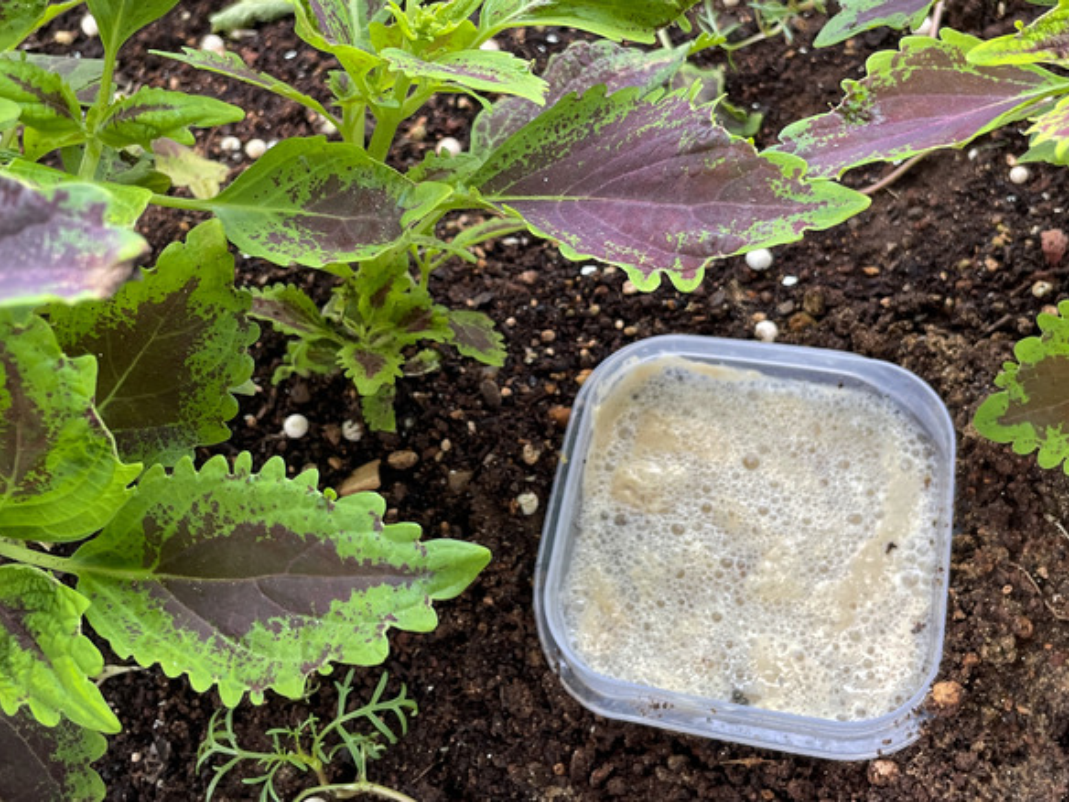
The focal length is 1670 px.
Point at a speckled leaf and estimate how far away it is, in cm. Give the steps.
Pixel: (260, 575)
Edge pixels: (81, 575), (469, 579)
Apparent size = sqrt((469 - 81)^2 + (579 - 575)^2) = 388 px
Actual size: about 8.7 cm
Depth = focal length * actual size / apparent size = 1670 * 8.7 / 388 = 37.4 cm
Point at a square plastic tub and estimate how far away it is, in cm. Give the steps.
Pixel: (736, 705)
Edge pixels: (733, 738), (762, 343)
Apparent size = sqrt((762 - 733)^2 + (738 - 343)^2) = 396 px
Actual size: about 11.9 cm
Depth = focal length * actual size / apparent size = 1670 * 11.9 / 396 = 50.2 cm
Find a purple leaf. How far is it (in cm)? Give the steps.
Pixel: (652, 187)
Edge pixels: (484, 165), (861, 209)
Apparent size = sqrt((861 - 484)^2 + (209 - 165)^2) = 380 px
Actual size: about 9.0 cm
Depth = focal length * actual size / apparent size = 1670 * 9.0 / 380 = 39.6 cm
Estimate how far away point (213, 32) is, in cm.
59.5
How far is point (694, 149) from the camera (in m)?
0.394
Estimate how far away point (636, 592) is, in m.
0.509
